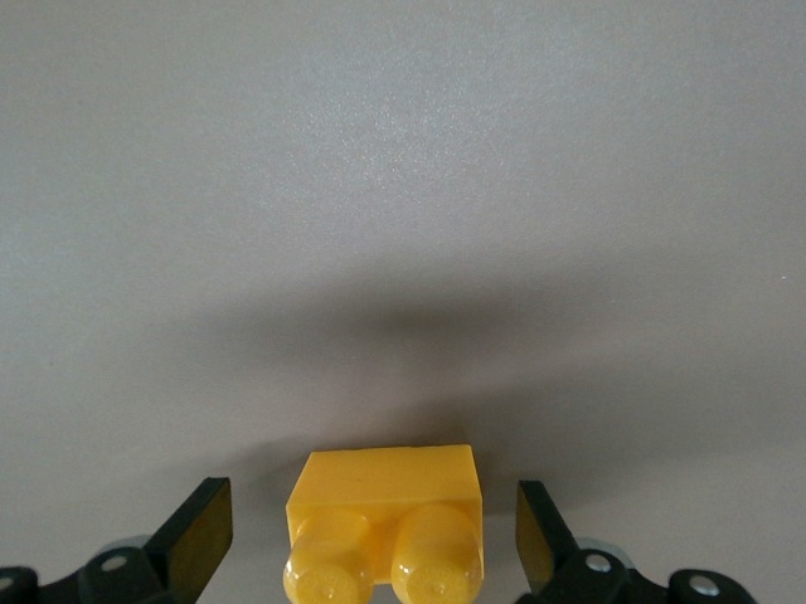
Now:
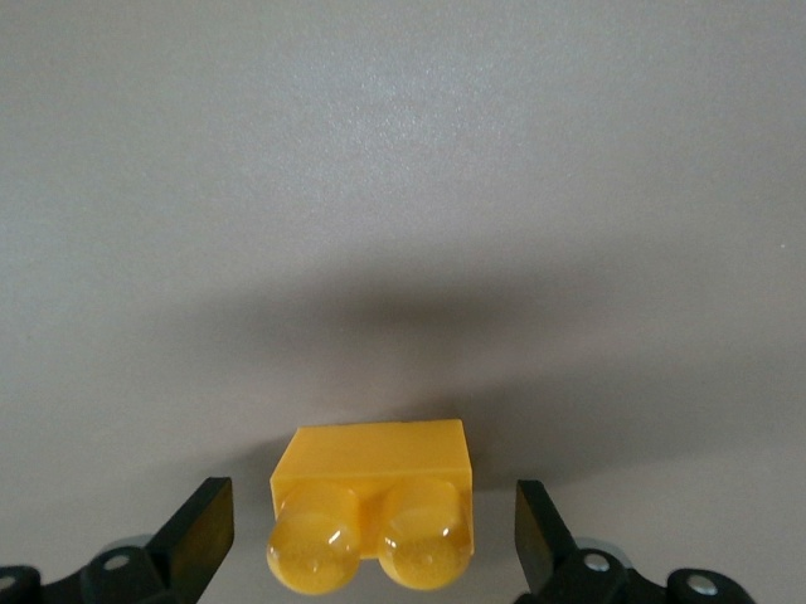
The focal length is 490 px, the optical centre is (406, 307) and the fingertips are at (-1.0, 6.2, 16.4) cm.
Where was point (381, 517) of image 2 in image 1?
[394, 542]
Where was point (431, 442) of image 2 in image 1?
[441, 469]
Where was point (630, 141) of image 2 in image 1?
[631, 150]
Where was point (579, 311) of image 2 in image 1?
[583, 322]
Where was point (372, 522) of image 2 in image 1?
[384, 547]
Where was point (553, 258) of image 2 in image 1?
[556, 269]
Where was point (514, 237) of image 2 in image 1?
[517, 248]
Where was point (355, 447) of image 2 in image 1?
[367, 472]
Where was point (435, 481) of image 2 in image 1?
[446, 508]
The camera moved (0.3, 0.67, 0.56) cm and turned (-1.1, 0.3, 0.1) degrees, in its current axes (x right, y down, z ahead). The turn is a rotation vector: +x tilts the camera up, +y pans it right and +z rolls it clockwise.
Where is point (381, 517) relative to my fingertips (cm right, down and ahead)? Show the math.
Same point in image 1: (394, 542)
Lens distortion: small
With the camera's turn undone = (394, 542) rotated by (1.1, -0.3, -0.1) degrees = (392, 531)
Shift in y = 531 - 517 = 14 px
Pixels from centre = 531 - 307 = 224 px
Depth = (focal length * move down - pixels from centre * move ahead) / shift = (490 * 0.67 - 224 * 0.56) / 14 = (328.3 - 125.44) / 14 = 202.86 / 14 = 14.5 cm
Right of the camera = (x - centre x) * depth / focal length = (381 - 406) * 14.5 / 490 = -0.7 cm
Down from the camera = (y - centre y) * depth / focal length = (517 - 307) * 14.5 / 490 = 6.2 cm
Offset = (right, down, depth) - fingertips = (-0.7, 6.2, 14.5) - (-1.0, 6.2, 16.4) = (0.3, 0.0, -1.9) cm
Between the fingers? yes
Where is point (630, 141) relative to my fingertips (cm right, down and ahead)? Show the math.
Same point in image 1: (631, 150)
Lens distortion: small
With the camera's turn undone = (631, 150) rotated by (1.1, -0.3, -0.1) degrees = (629, 140)
Shift in x = 629 - 630 = -1 px, too small to triangulate
Depth ≈ 16.4 cm
Right of the camera = (x - centre x) * depth / focal length = (630 - 406) * 16.4 / 490 = 7.5 cm
Down from the camera = (y - centre y) * depth / focal length = (141 - 307) * 16.4 / 490 = -5.6 cm
Offset = (right, down, depth) - fingertips = (7.5, -5.6, 16.4) - (-1.0, 6.2, 16.4) = (8.5, -11.8, 0.0) cm
Between the fingers? no
